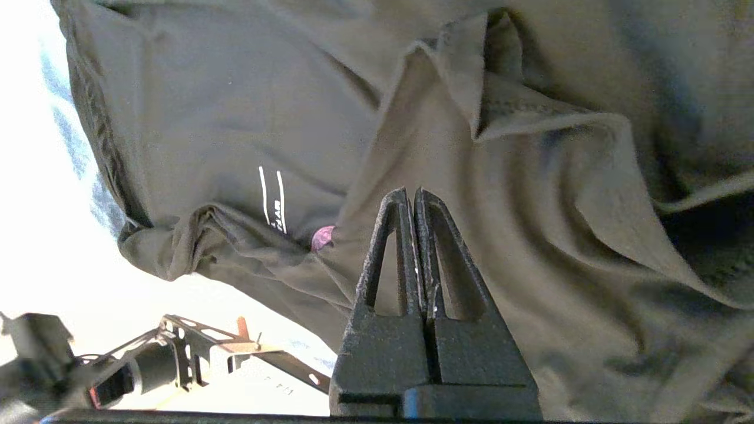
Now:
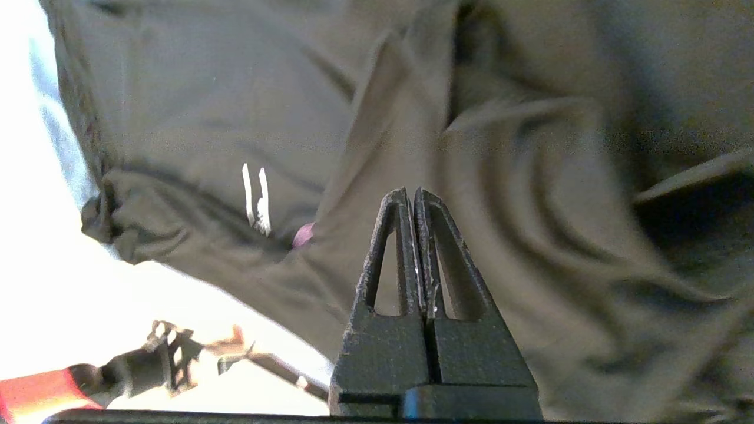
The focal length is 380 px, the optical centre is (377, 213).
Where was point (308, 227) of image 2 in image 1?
[327, 230]
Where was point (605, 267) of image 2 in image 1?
[629, 272]
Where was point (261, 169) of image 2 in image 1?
[278, 172]
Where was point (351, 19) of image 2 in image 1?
[375, 26]
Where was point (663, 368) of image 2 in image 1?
[687, 371]
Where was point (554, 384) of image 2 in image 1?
[575, 384]
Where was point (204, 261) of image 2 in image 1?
[218, 261]
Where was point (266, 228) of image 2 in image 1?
[282, 230]
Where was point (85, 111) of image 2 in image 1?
[97, 112]
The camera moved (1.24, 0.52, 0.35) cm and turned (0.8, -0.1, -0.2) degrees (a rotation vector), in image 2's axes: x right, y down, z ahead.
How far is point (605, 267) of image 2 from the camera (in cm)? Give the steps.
Same point in image 1: (629, 272)
Lens distortion: small
With the camera's turn undone = (629, 272) rotated by (-0.8, 0.1, 0.2) degrees = (630, 278)
Disparity in x = 630 - 605 = 25 px
Pixels from centre = 630 - 377 = 253 px
Depth = (focal length * move right - pixels from centre * move ahead) / disparity = (380 * 1.24 - 253 * 0.35) / 25 = (471.2 - 88.55) / 25 = 382.65 / 25 = 15.3 cm
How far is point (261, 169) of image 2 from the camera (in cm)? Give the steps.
Same point in image 1: (278, 172)
Lens distortion: small
With the camera's turn undone = (278, 172) rotated by (-0.8, 0.1, 0.2) degrees = (279, 177)
Disparity in x = 279 - 261 = 18 px
Pixels from centre = 279 - 377 = -98 px
Depth = (focal length * move right - pixels from centre * move ahead) / disparity = (380 * 1.24 - (-98) * 0.35) / 18 = (471.2 - (-34.3)) / 18 = 505.5 / 18 = 28.1 cm
